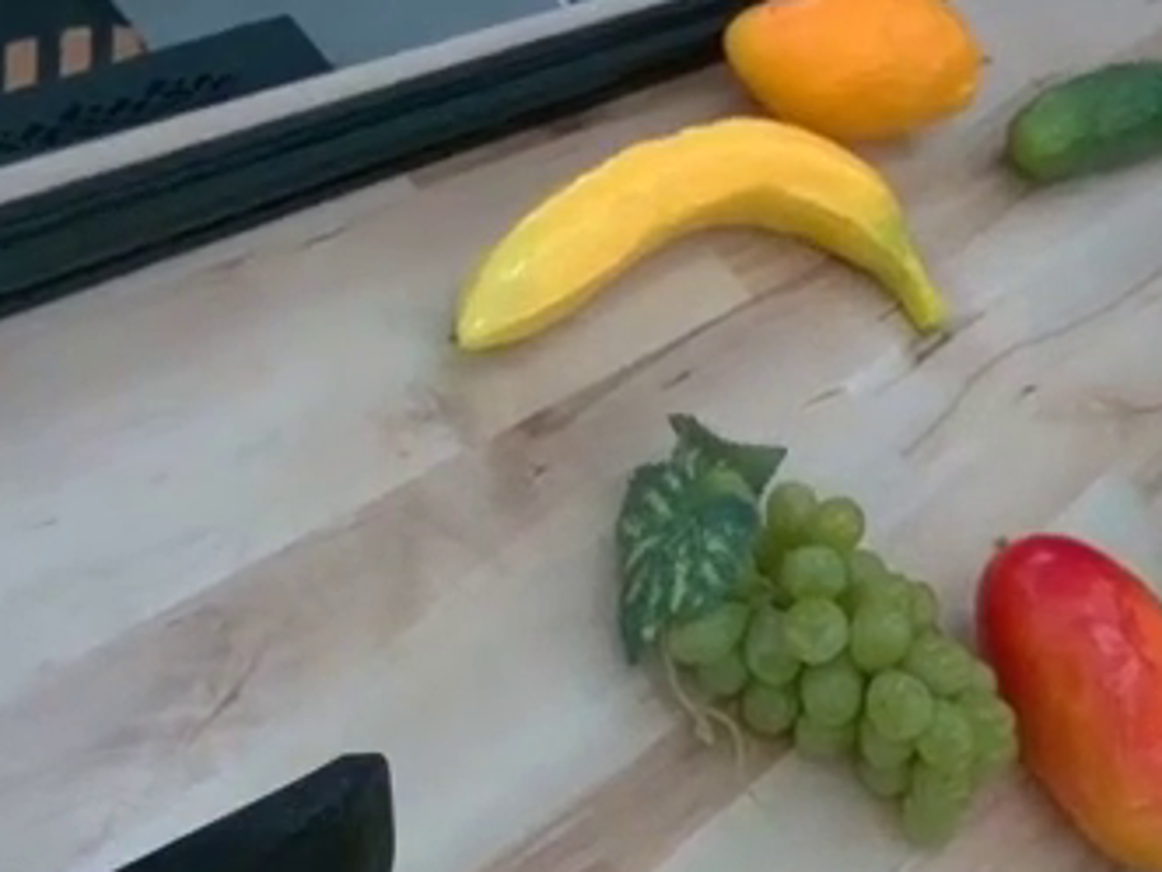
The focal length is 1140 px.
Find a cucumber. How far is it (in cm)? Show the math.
Position in the image: (1132, 110)
Edge pixels: (1104, 66), (1140, 162)
Size in the image = sqrt((1140 - 1104)^2 + (162 - 66)^2) = 103 px
Physical size ≈ 4.6 cm
Depth = focal length * physical size / size in the image = 1140 * 4.6 / 103 = 50.9 cm
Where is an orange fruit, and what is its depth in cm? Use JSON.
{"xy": [852, 54], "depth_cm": 42.9}
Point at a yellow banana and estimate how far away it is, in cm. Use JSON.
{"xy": [740, 173], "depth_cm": 39.4}
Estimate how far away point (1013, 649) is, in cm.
35.4
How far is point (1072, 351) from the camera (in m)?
0.474
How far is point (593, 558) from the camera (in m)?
0.347
